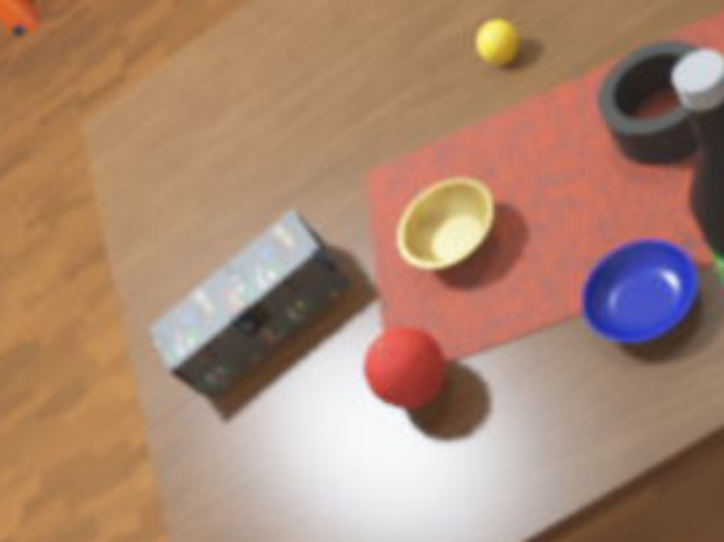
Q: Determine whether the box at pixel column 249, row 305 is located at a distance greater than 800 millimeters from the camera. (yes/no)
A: Yes.
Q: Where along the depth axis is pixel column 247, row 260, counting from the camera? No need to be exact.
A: 1129 millimeters.
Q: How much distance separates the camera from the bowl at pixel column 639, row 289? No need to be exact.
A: 937 millimeters.
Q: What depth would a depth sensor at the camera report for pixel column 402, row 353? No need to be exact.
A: 952 millimeters.
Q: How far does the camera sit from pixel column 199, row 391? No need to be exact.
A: 1130 millimeters.
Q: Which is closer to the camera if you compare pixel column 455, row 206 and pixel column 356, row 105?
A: Pixel column 455, row 206.
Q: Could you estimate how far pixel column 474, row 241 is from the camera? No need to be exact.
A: 1065 millimeters.
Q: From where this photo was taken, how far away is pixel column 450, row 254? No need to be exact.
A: 1072 millimeters.
